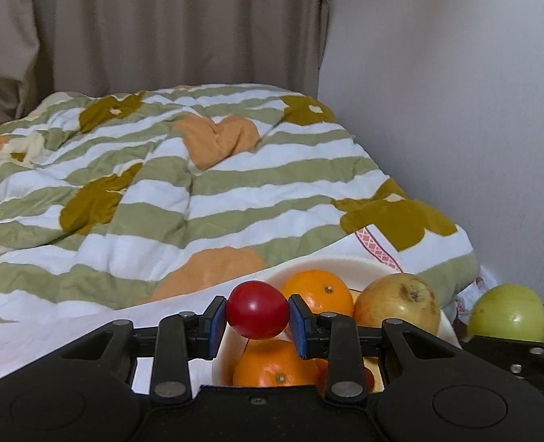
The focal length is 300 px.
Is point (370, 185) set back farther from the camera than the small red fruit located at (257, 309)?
yes
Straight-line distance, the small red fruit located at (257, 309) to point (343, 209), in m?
0.460 m
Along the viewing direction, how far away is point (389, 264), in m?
0.301 m
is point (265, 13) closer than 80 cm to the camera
no
